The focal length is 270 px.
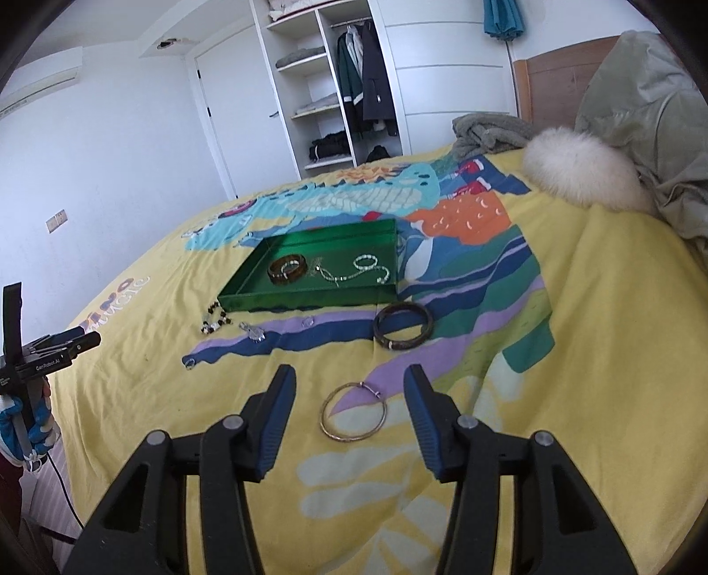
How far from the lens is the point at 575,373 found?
140 millimetres

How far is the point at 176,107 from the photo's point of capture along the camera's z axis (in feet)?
5.470

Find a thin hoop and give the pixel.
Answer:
(353,412)

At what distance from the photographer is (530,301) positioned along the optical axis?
23.2cm

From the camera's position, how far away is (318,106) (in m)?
1.448

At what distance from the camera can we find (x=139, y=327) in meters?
0.484

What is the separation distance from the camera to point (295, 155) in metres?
1.608

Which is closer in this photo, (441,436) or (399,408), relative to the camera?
(441,436)

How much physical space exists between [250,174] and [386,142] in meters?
1.403

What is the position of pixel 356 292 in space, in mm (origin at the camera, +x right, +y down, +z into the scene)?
(9, -8, 376)

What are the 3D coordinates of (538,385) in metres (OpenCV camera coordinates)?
(0.153, 0.072, 0.173)

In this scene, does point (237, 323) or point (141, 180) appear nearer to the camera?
point (237, 323)

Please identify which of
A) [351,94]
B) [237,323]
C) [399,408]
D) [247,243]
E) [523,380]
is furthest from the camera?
[351,94]

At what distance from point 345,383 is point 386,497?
13.6 cm

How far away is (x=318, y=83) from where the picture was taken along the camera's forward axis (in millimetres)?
1654

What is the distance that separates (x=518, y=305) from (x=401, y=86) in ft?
4.981

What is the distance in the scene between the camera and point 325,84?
165.3 cm

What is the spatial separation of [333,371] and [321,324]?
0.279ft
